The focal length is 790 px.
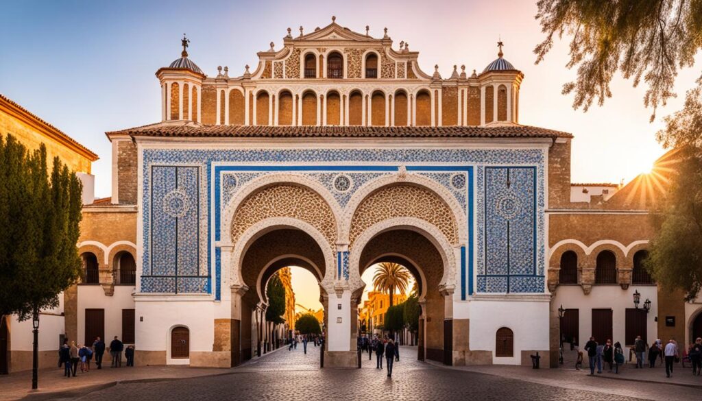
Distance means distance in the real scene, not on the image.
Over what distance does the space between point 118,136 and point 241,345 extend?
868cm

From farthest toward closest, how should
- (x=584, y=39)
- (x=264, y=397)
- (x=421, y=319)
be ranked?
(x=421, y=319), (x=264, y=397), (x=584, y=39)

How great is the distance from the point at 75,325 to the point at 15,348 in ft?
10.9

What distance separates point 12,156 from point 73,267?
3400 millimetres

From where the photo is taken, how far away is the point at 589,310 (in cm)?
2775

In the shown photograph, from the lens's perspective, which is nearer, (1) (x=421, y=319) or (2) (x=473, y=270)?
(2) (x=473, y=270)

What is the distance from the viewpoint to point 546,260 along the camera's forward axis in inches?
1012

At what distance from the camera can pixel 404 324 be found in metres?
71.6

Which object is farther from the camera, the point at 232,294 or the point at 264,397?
the point at 232,294

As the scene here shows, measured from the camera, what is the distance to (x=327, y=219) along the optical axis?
2603cm

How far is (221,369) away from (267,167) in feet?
21.5

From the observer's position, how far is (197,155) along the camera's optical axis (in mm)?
25969

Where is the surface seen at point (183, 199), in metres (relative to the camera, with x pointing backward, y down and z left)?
(-25.73, -0.04, 5.44)

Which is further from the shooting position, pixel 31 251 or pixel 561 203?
pixel 561 203

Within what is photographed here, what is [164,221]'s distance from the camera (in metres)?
25.6

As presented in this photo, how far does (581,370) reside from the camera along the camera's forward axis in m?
25.4

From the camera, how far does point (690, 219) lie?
72.2 feet

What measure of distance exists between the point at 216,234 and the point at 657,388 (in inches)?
546

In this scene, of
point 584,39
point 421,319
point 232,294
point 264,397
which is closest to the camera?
point 584,39

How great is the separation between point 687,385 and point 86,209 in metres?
19.3

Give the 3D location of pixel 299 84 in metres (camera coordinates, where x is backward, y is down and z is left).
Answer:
(-28.08, -4.10, 1.81)

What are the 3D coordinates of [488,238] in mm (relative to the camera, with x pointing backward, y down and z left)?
(-25797, 1248, -4470)

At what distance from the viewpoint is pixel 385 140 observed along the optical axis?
85.0 feet
